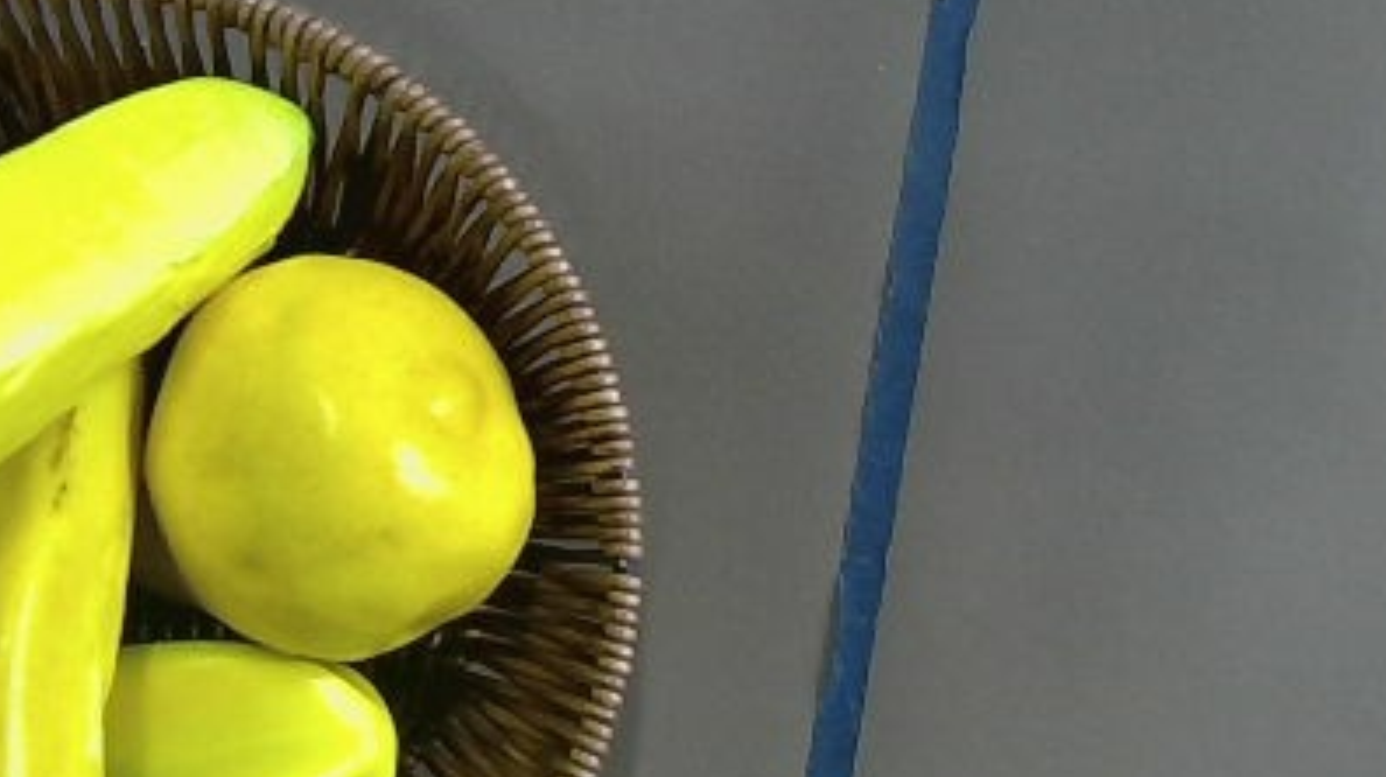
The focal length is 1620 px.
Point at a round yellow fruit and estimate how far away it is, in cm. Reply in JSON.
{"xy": [327, 449], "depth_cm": 28.5}
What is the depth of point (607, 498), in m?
0.316
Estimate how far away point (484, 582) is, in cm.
30.6
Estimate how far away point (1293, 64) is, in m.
0.354
